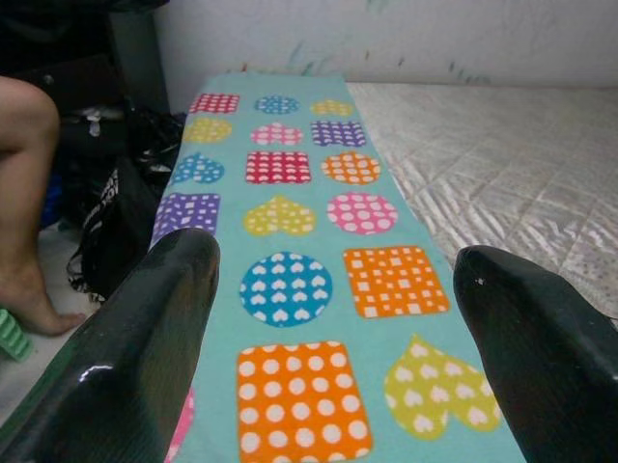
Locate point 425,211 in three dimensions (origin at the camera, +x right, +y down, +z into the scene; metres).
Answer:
(0.214, -0.035, 0.751)

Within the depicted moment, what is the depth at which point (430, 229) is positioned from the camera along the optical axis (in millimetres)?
708

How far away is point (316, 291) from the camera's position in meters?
0.567

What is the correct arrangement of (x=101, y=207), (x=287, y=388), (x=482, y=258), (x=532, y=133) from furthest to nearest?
(x=532, y=133)
(x=101, y=207)
(x=287, y=388)
(x=482, y=258)

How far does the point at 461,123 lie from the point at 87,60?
966mm

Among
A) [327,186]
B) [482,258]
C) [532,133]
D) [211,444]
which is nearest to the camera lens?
[482,258]

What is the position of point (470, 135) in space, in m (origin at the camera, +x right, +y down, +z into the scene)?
(0.418, -0.252, 1.041)

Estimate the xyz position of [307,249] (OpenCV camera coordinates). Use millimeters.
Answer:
(-10, 31, 638)

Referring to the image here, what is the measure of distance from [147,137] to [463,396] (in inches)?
34.63

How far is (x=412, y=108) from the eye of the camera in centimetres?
116.8

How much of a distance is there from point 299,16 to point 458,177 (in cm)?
75.4

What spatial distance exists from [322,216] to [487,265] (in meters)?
0.623

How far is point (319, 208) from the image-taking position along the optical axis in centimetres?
72.9

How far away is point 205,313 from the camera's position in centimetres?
9.3

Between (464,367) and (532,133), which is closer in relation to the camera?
(464,367)

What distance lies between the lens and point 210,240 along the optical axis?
96mm

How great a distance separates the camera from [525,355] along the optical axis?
71 millimetres

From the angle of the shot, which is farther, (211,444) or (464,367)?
(464,367)

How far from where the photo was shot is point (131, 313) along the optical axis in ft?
0.209

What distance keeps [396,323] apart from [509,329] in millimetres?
472

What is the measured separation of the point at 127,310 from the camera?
64 mm

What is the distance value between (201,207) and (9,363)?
627 millimetres

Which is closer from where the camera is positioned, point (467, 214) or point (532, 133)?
point (467, 214)
